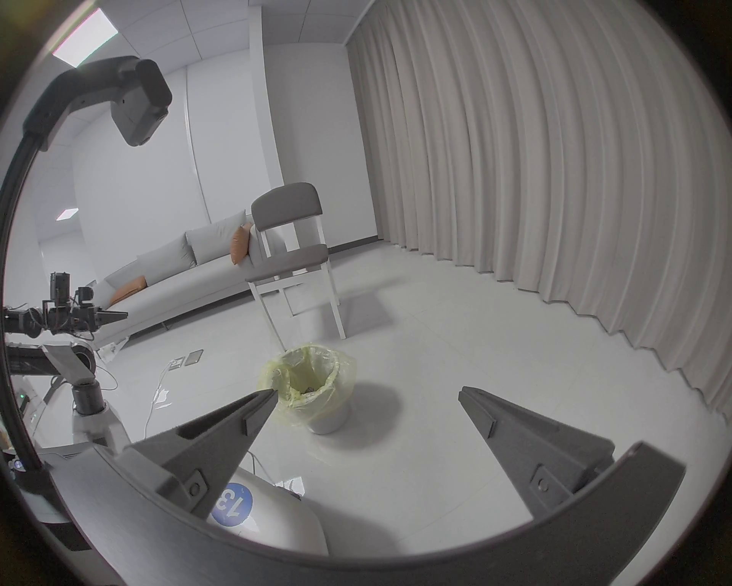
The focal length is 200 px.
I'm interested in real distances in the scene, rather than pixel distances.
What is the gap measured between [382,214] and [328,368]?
7.406 ft

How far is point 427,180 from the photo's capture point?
1568 mm

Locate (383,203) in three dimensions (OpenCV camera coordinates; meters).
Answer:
(0.222, -1.113, 2.320)

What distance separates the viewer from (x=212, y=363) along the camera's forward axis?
956mm

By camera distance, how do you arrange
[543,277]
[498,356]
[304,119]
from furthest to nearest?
[304,119] > [543,277] > [498,356]

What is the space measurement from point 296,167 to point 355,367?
2.36 metres

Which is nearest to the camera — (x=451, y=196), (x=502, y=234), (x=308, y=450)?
(x=308, y=450)

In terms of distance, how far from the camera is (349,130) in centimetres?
203.8

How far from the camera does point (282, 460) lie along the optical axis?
48.8 centimetres

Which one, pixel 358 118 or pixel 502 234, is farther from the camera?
pixel 358 118

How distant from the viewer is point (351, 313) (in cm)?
121.6

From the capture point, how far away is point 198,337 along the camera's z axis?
122.6 cm

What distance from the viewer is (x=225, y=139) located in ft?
5.04

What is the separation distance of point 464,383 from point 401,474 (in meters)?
0.39

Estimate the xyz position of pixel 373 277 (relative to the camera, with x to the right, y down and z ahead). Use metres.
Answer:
(0.067, -0.138, 1.651)

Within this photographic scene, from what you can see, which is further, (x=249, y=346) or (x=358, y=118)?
(x=358, y=118)

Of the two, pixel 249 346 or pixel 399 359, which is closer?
pixel 399 359

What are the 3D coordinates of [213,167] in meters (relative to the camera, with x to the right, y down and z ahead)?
(-1.694, -1.398, 1.617)

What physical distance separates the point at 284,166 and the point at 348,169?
784mm

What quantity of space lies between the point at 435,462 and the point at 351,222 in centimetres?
254.5

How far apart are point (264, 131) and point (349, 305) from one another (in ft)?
5.14

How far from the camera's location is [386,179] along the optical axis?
2062 millimetres

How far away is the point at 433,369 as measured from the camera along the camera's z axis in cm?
73.8
